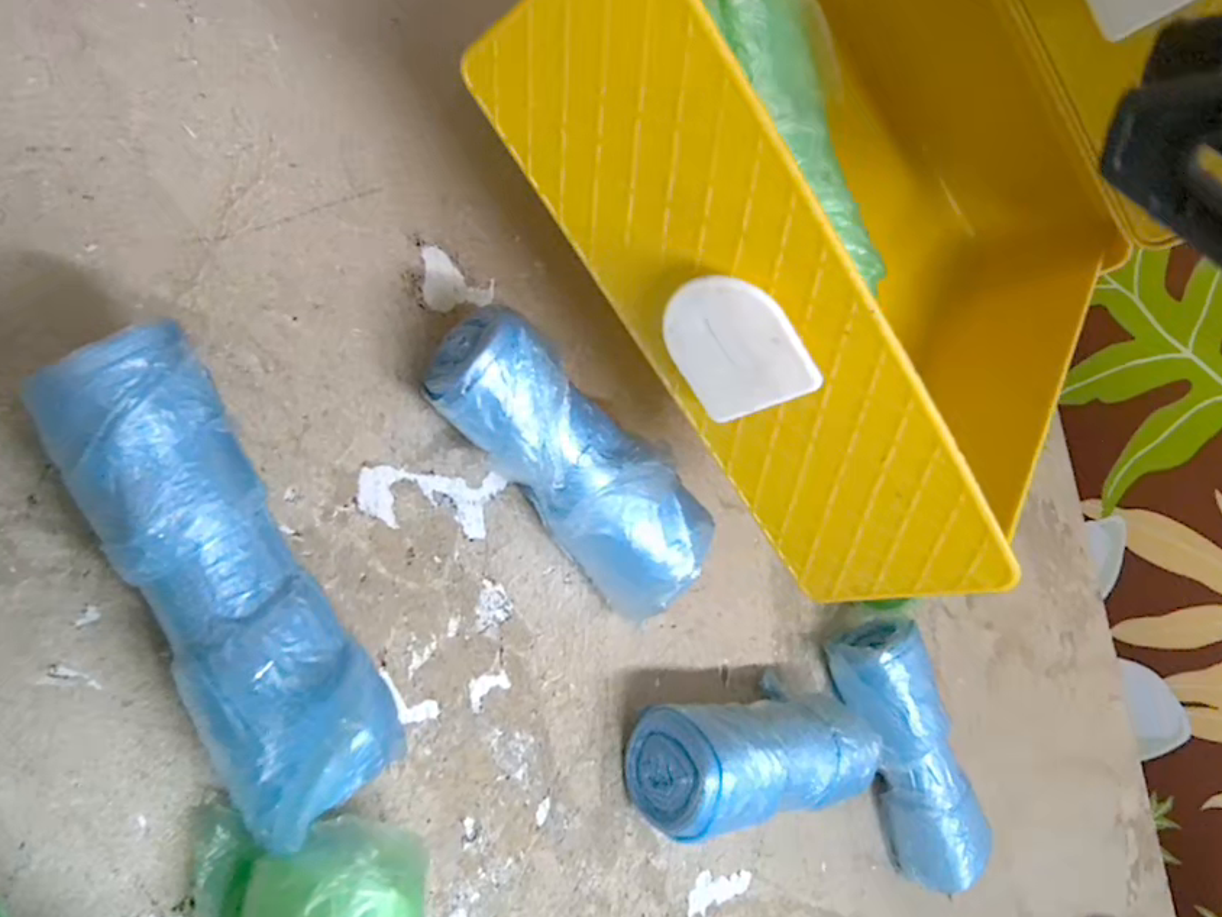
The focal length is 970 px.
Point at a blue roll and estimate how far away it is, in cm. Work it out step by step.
Position in the image: (272, 672)
Edges: (96, 343), (341, 803)
Size in pixels = √((341 - 96)² + (803 - 343)²) = 521 px
Actual size ≈ 10.3 cm
Distance = focal length × actual size / size in pixels = 970 × 10.3 / 521 = 19.2 cm
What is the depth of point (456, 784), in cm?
27.2
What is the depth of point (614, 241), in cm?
25.5
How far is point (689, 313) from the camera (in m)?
0.24
